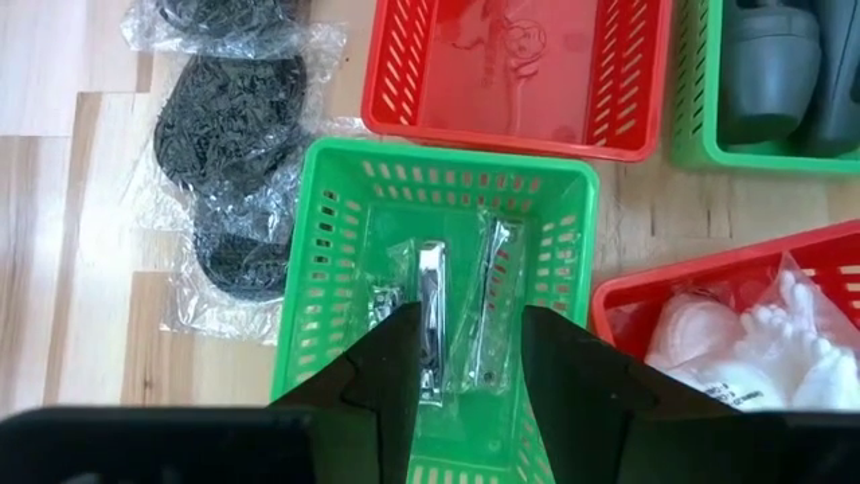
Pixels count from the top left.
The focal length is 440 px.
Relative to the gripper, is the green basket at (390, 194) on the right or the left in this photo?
left

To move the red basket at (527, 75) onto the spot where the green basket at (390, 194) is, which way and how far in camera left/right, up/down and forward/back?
left by 0.069m / down by 0.062m / back by 0.013m

